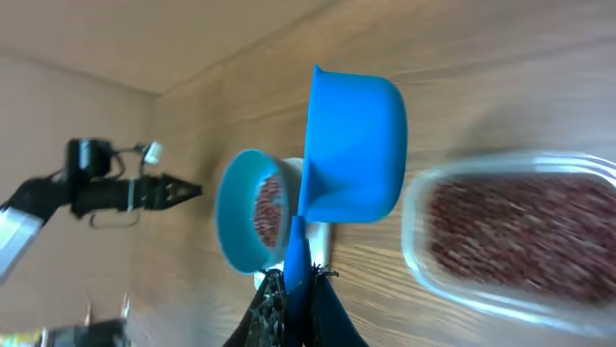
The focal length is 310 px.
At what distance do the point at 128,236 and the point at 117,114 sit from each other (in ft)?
1.356

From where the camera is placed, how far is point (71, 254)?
0.950m

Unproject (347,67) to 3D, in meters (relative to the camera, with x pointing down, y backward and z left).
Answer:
(-0.152, -0.456, -0.062)

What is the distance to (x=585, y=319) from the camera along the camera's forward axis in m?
0.199

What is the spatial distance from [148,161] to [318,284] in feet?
1.923

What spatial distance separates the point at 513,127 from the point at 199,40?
0.628m

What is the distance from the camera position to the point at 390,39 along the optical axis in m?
0.409

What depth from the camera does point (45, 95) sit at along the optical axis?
890mm

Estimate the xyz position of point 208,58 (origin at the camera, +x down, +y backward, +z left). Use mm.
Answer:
(-276, -758, 236)

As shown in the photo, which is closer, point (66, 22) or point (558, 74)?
point (558, 74)

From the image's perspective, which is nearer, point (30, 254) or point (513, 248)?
point (513, 248)

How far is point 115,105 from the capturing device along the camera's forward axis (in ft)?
3.336

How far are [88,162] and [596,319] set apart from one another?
0.665 meters

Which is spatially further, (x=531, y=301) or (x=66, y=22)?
(x=66, y=22)

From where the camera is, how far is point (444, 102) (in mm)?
347

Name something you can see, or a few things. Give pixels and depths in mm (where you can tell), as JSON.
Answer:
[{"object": "clear tub", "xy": [423, 252]}, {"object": "bowl", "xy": [241, 208], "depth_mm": 499}, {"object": "scoop", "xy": [355, 145]}]

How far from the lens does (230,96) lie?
0.704 meters

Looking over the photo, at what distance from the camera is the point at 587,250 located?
8.63 inches
